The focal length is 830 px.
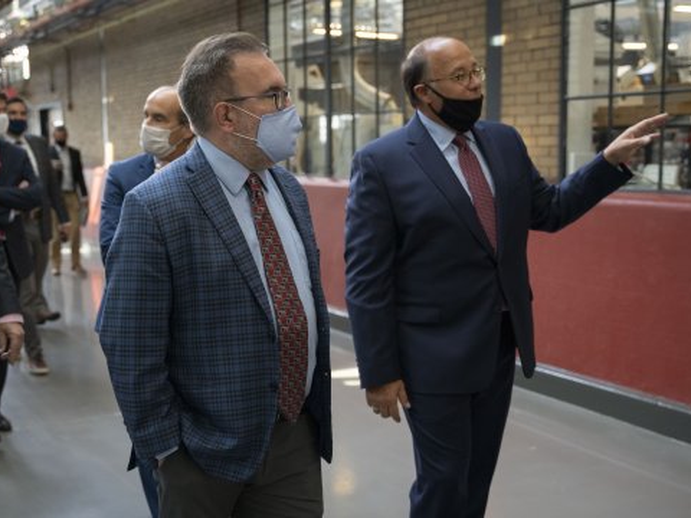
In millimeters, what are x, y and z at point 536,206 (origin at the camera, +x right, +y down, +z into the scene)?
(664, -183, 2939)

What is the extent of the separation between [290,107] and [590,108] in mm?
4042

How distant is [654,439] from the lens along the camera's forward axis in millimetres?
4544

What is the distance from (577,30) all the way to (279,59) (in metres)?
4.54

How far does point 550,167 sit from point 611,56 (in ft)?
2.72

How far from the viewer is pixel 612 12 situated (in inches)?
216

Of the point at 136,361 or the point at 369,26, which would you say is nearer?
the point at 136,361

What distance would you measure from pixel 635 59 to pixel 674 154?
69 centimetres

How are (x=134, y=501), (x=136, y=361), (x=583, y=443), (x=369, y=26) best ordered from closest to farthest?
1. (x=136, y=361)
2. (x=134, y=501)
3. (x=583, y=443)
4. (x=369, y=26)

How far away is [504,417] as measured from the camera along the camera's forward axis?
2.85 m

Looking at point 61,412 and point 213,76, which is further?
point 61,412

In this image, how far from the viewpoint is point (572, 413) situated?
4995 mm

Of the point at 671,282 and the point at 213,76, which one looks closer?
the point at 213,76

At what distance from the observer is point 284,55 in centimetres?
941

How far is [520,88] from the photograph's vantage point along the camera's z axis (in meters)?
6.00

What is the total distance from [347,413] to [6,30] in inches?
529

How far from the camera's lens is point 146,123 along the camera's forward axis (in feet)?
11.2

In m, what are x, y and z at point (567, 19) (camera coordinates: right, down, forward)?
(1.48, -1.60, 5.64)

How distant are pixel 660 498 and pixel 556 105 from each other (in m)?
2.87

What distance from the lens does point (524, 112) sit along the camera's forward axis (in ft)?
19.6

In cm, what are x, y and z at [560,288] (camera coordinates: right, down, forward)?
(133, 18, 521)

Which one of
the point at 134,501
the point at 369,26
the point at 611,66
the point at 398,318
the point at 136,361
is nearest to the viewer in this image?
the point at 136,361

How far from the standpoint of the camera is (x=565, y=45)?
564 centimetres
